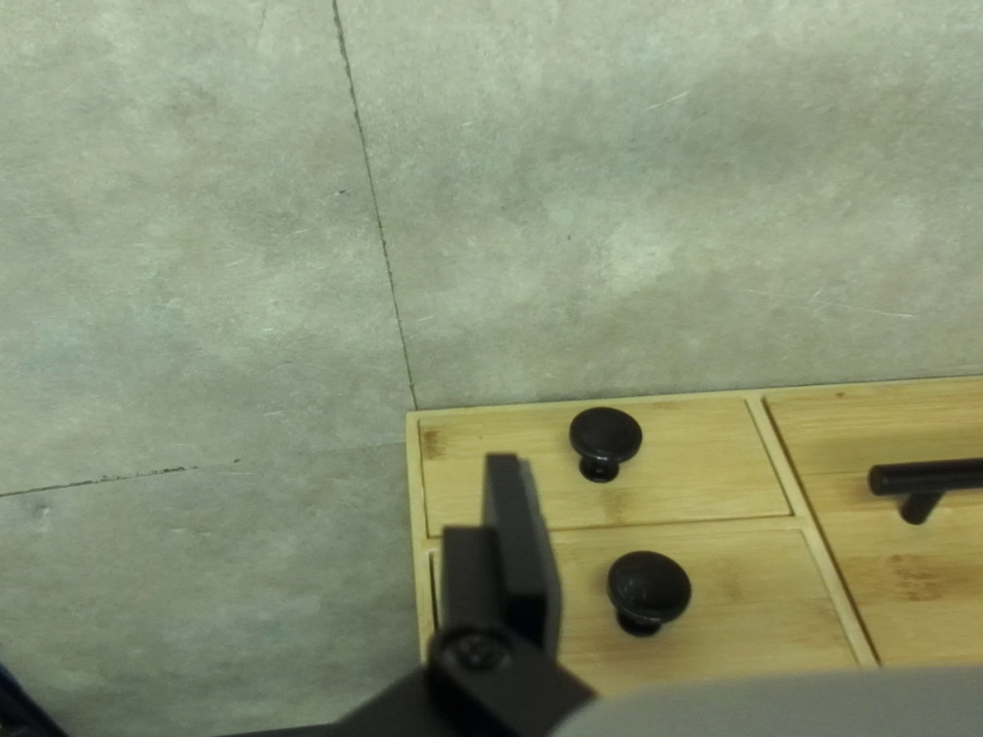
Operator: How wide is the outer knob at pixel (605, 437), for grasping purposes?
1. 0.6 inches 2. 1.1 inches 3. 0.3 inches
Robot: 2. 1.1 inches
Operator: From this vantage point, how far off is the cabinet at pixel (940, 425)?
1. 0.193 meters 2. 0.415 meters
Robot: 2. 0.415 meters
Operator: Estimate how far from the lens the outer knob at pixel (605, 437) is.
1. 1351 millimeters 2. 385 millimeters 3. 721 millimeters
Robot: 2. 385 millimeters
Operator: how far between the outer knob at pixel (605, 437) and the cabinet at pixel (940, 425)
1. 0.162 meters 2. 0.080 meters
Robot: 1. 0.162 meters
